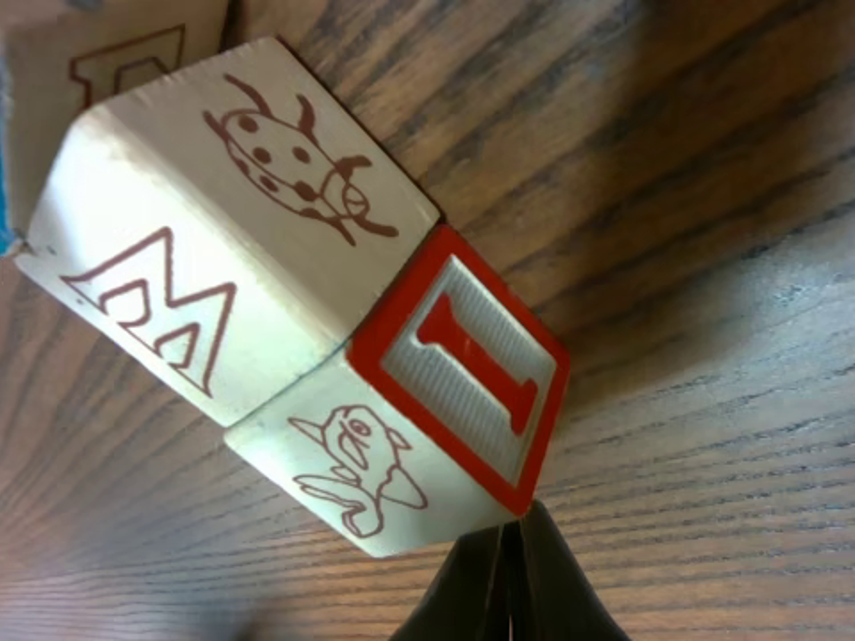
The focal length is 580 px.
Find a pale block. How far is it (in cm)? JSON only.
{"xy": [234, 221], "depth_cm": 5.7}
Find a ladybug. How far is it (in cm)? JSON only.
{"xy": [276, 154], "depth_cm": 6.4}
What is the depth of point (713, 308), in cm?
7.8
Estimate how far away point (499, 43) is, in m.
0.065
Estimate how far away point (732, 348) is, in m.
0.081
